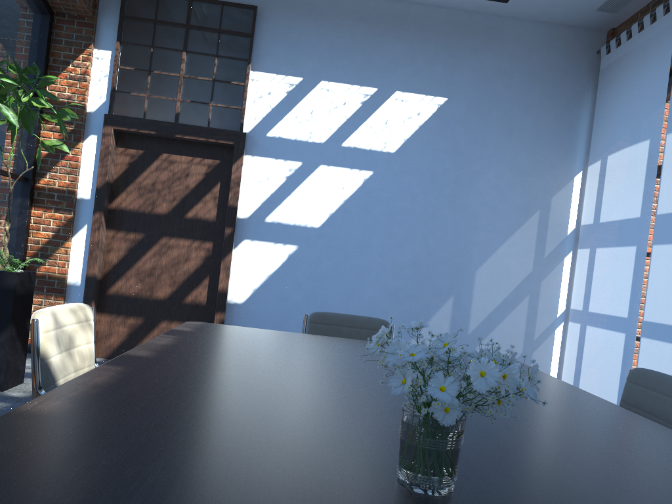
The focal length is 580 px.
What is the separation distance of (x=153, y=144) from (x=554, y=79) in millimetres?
4198

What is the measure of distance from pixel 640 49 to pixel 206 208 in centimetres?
436

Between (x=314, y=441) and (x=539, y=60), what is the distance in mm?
5873

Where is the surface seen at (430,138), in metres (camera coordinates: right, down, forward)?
(0.97, -1.41, 6.02)

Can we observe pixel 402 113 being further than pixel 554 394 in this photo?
Yes

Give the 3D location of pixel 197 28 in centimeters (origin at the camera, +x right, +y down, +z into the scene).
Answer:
(-138, -245, 579)

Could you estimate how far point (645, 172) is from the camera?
4972 mm

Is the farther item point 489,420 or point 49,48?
point 49,48

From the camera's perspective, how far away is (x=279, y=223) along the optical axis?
19.5 ft

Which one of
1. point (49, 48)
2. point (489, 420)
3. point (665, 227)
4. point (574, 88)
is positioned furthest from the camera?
point (574, 88)

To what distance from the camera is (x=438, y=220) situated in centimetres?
604

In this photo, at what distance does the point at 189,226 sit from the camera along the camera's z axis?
5940 millimetres

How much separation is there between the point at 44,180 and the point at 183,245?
148 centimetres

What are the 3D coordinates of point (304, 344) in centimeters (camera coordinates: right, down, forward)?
(-15, 33, 281)

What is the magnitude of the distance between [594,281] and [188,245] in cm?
403

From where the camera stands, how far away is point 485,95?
19.8 feet

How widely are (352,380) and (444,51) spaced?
4.91 m

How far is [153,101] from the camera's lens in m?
5.79

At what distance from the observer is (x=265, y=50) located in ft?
19.3

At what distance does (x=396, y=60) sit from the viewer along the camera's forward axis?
5.98m

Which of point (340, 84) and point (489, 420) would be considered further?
point (340, 84)

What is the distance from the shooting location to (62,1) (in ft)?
18.2

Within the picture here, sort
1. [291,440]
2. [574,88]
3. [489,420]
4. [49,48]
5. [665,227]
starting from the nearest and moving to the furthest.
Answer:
[291,440], [489,420], [665,227], [49,48], [574,88]
